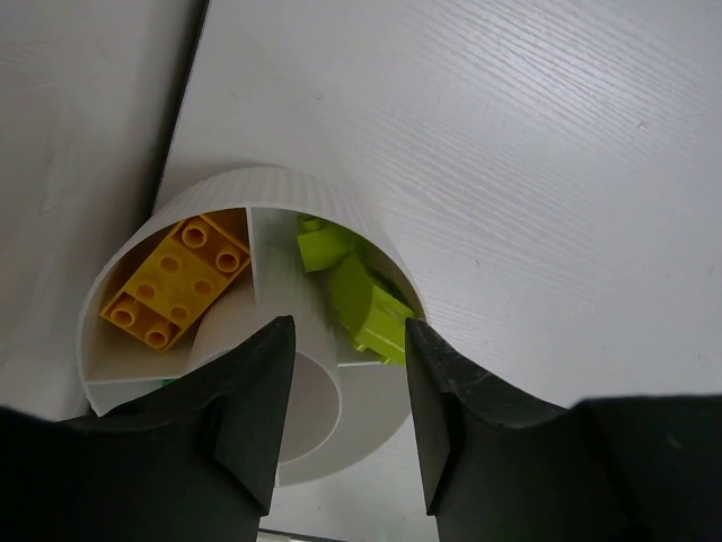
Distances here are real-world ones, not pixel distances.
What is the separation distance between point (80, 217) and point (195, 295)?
4.27 inches

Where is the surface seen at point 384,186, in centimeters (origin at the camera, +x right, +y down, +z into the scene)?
(1.1, -5.2, 25.6)

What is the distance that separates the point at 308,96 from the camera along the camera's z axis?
229 millimetres

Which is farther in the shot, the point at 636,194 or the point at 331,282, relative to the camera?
the point at 636,194

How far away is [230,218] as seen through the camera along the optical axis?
17.8 cm

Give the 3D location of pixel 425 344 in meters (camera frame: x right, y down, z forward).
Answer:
(0.016, 0.017, 0.112)

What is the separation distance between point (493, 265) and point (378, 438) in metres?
0.138

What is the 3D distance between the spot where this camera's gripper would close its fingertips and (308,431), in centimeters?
5.9

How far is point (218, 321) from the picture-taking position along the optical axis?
0.570 ft

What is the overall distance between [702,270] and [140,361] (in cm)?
36.5

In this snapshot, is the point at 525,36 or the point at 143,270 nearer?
the point at 143,270

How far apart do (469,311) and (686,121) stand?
174 millimetres

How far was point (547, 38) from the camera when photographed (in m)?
0.232

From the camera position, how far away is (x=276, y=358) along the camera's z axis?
12.2 centimetres

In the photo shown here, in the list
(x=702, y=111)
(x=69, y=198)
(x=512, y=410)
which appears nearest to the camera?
(x=512, y=410)

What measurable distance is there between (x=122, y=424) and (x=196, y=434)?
0.010 meters

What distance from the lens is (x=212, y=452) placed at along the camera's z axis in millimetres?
72

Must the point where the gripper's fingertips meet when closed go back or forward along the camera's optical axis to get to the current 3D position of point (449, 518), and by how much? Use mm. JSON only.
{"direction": "back", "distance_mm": 75}

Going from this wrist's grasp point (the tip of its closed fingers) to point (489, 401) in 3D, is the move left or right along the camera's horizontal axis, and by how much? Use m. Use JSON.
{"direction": "right", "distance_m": 0.027}

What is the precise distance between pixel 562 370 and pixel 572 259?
96mm

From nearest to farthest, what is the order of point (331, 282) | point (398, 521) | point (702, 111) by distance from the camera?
point (331, 282) → point (702, 111) → point (398, 521)

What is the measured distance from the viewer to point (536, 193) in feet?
0.890

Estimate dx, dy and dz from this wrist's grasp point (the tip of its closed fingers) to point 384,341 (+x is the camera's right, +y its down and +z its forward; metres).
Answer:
(0.014, 0.010, 0.032)

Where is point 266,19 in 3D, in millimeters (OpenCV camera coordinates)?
(-47, -124, 211)

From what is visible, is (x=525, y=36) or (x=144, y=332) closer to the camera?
(x=144, y=332)

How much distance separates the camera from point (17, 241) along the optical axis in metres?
0.234

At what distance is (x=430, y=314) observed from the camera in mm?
301
